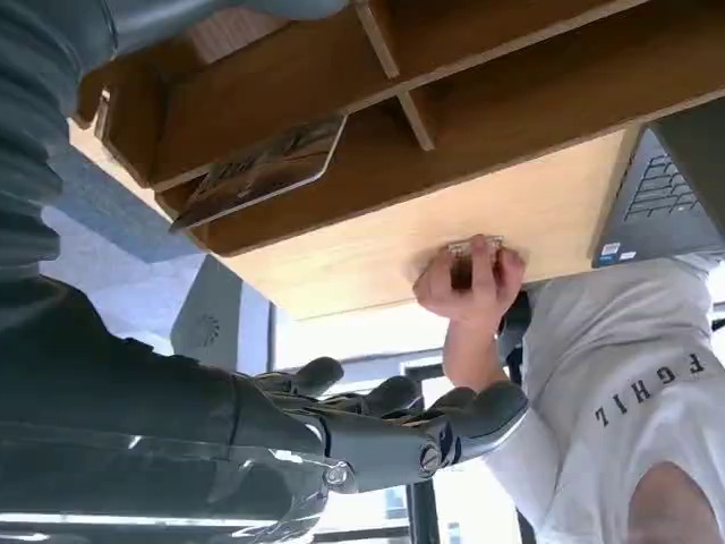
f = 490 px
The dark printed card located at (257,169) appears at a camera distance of 15 cm.
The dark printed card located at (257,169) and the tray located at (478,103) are 8 cm apart.
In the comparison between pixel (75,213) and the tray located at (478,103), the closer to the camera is the tray located at (478,103).
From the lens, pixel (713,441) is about 71 cm away.
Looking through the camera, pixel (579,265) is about 56 cm away.
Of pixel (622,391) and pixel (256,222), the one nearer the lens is pixel (256,222).
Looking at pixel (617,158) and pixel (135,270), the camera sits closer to pixel (617,158).
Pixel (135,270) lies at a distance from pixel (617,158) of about 191 cm.
